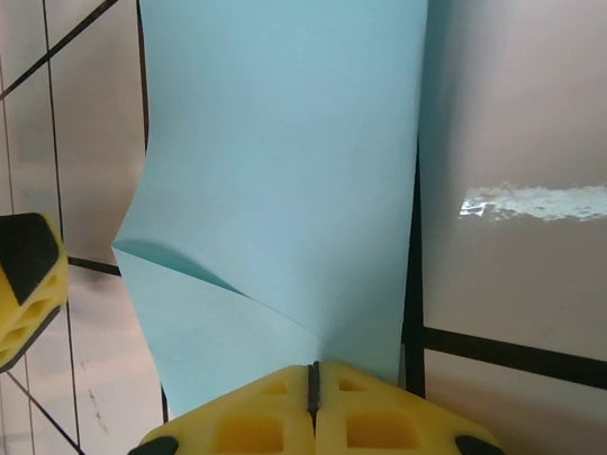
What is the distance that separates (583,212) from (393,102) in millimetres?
35

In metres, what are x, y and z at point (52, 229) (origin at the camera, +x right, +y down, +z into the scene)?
(-0.075, 0.001, 0.132)

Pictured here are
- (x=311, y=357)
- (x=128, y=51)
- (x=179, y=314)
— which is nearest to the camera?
(x=311, y=357)

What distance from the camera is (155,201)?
138 mm

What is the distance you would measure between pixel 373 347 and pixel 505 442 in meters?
0.03

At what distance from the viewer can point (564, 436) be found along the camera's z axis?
0.07 meters

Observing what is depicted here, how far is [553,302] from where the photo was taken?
2.54 inches

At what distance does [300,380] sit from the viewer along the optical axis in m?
0.08

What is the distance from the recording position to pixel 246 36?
10.4 cm

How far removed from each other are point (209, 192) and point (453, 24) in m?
0.07

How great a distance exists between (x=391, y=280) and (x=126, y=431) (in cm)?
15.5

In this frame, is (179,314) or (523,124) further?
(179,314)

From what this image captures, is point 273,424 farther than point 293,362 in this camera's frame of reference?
No

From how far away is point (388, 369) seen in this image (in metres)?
0.08

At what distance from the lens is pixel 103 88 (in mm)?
172

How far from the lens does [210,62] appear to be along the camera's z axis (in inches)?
4.54

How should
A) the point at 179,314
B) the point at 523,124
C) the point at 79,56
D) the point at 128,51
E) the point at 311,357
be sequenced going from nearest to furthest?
the point at 523,124 → the point at 311,357 → the point at 179,314 → the point at 128,51 → the point at 79,56

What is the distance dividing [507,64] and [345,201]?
1.44 inches

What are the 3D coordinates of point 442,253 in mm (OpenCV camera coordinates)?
(24, 4, 76)

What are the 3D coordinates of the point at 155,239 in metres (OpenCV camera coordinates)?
(-0.046, 0.004, 0.138)

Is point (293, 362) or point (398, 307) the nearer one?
point (398, 307)

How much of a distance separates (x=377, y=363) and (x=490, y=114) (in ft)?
0.16

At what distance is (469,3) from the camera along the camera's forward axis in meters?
0.07
